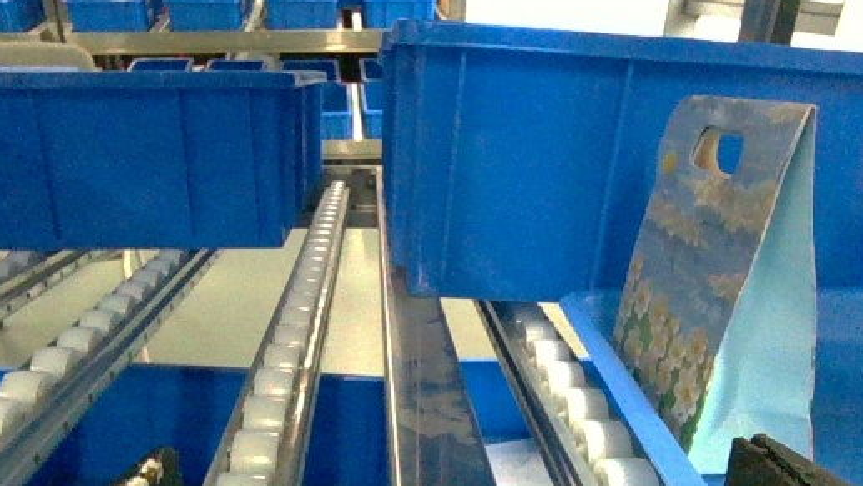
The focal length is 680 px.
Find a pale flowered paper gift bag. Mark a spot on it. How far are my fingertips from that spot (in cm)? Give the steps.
Where the fingertips would meet: at (465, 466), depth ≈ 10.0 cm
Pale flowered paper gift bag: at (715, 334), depth ≈ 27.0 cm
Ahead = object depth - fingertip depth = 27.0 - 10.0 = 17.0 cm
Right of the fingertips ≈ 11.5 cm
Down from the fingertips ≈ -1.4 cm
Distance = sqrt(ahead^2 + right^2 + down^2) = sqrt(17.0^2 + 11.5^2 + (-1.4)^2) = 20.6 cm
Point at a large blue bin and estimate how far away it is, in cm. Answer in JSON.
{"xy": [174, 179], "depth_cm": 65.7}
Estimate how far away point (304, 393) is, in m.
0.407
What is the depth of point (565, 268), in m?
0.455
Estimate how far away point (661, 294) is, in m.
0.328
